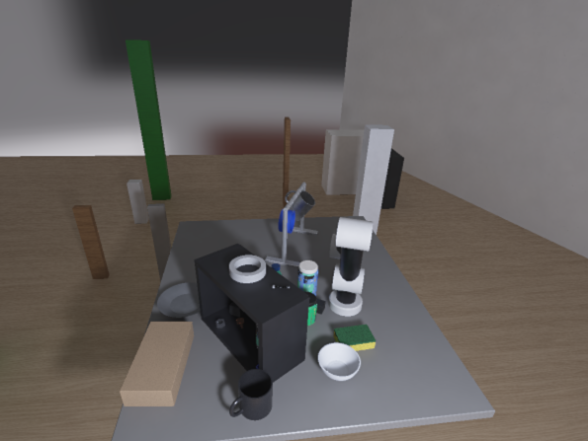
For this photo, is the surface at 56,317 or the mug near 300,204 closer to the camera?
The mug near 300,204

The mug near 300,204 from the surface at 321,316, distance?
0.51 meters

Estimate how far from the lens the sponge near 355,336 is.
1.08 meters

Is it the case that the jar near 307,276 lies farther from the camera than the surface at 352,222?
Yep

Which is closer to the camera if you compare the surface at 147,301 and the surface at 361,321?
The surface at 361,321

